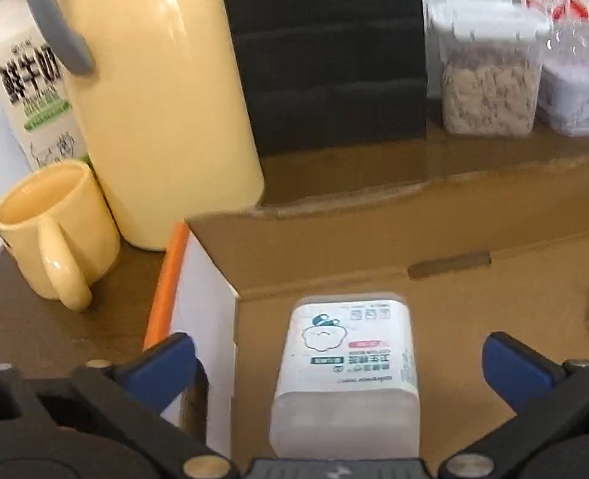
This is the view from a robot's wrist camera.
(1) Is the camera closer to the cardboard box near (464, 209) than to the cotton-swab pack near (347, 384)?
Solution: no
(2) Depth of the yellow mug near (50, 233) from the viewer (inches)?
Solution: Depth: 11.2 inches.
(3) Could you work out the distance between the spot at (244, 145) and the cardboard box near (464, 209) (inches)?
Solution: Estimated: 7.3 inches.
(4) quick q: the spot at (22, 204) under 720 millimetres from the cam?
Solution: yes
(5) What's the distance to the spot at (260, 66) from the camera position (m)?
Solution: Approximately 0.415 metres.
